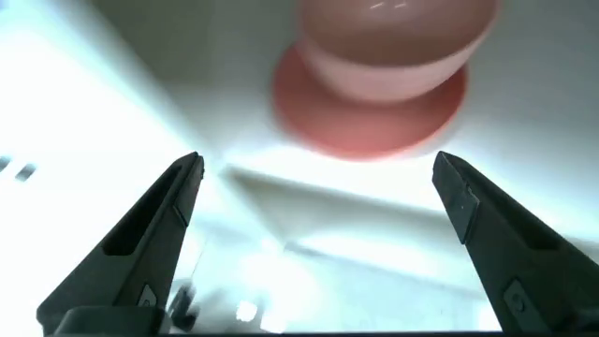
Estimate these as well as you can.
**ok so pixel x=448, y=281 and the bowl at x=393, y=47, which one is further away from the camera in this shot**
That would be pixel x=448, y=281.

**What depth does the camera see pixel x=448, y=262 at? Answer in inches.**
Around 18.5 in.

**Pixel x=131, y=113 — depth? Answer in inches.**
Estimated at 8.0 in.

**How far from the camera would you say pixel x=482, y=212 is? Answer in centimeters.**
Maybe 9.3 cm.

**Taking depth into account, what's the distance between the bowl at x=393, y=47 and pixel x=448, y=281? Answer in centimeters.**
About 36.1 cm.

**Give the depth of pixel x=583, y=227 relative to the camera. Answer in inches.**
It's 8.3 in away.

